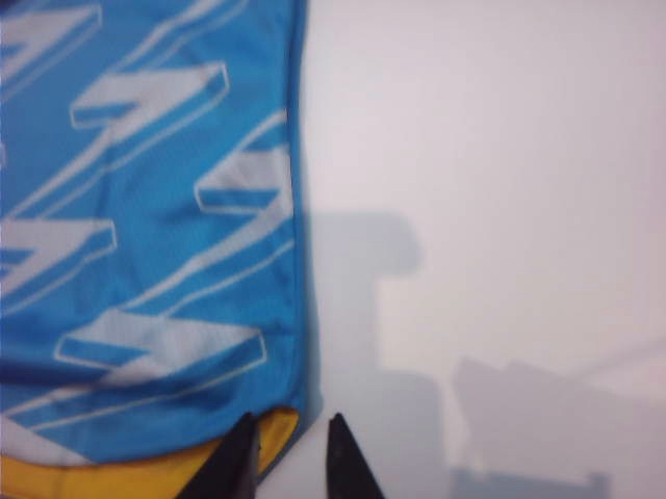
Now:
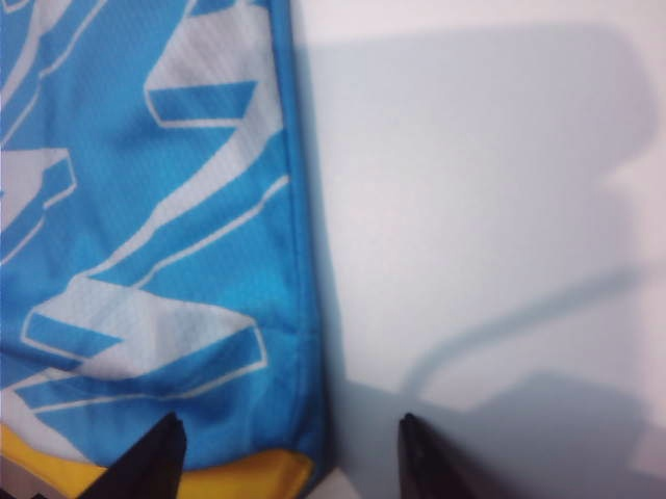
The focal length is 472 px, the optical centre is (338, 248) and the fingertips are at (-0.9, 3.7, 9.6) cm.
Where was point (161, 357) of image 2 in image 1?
[184, 361]
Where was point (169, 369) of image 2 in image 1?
[189, 370]
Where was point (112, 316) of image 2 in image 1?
[142, 335]
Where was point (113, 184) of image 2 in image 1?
[152, 245]
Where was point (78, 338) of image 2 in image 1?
[110, 352]
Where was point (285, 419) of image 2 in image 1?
[283, 389]
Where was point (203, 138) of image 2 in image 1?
[232, 219]
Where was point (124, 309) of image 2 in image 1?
[152, 330]
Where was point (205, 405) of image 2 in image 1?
[213, 396]
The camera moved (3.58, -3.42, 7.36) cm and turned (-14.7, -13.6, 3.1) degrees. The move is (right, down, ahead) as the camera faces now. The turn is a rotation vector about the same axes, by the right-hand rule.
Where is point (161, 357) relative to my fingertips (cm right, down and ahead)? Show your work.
Same point in image 1: (184, 361)
Lens distortion: small
Corrected for the turn = (184, 361) rotated by (14.7, 13.6, -3.1) degrees = (307, 240)
Shift in x = 307 − 161 = 146 px
Pixels from centre = 307 − 338 = -31 px
Depth = (focal length × move right − pixels from centre × move ahead) / shift = (472 × 3.58 − (-31) × 7.36) / 146 = (1689.76 − (-228.16)) / 146 = 1917.92 / 146 = 13.1 cm
Right of the camera = (x − centre x) × depth / focal length = (161 − 338) × 13.1 / 472 = -4.9 cm
Down from the camera = (y − centre y) × depth / focal length = (357 − 248) × 13.1 / 472 = 3.0 cm
Offset = (right, down, depth) − fingertips = (-4.9, 3.0, 13.1) − (-0.9, 3.7, 9.6) = (-4.0, -0.7, 3.5) cm
Between the fingers? no
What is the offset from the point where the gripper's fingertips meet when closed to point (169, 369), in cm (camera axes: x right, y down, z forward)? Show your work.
Same point in image 1: (189, 370)
Lens distortion: small
Corrected for the turn = (189, 370) rotated by (14.7, 13.6, -3.1) degrees = (312, 248)
Shift in x = 312 − 169 = 143 px
Pixels from centre = 312 − 338 = -26 px
Depth = (focal length × move right − pixels from centre × move ahead) / shift = (472 × 3.58 − (-26) × 7.36) / 143 = (1689.76 − (-191.36)) / 143 = 1881.12 / 143 = 13.2 cm
Right of the camera = (x − centre x) × depth / focal length = (169 − 338) × 13.2 / 472 = -4.7 cm
Down from the camera = (y − centre y) × depth / focal length = (369 − 248) × 13.2 / 472 = 3.4 cm
Offset = (right, down, depth) − fingertips = (-4.7, 3.4, 13.2) − (-0.9, 3.7, 9.6) = (-3.8, -0.3, 3.6) cm
Between the fingers? no
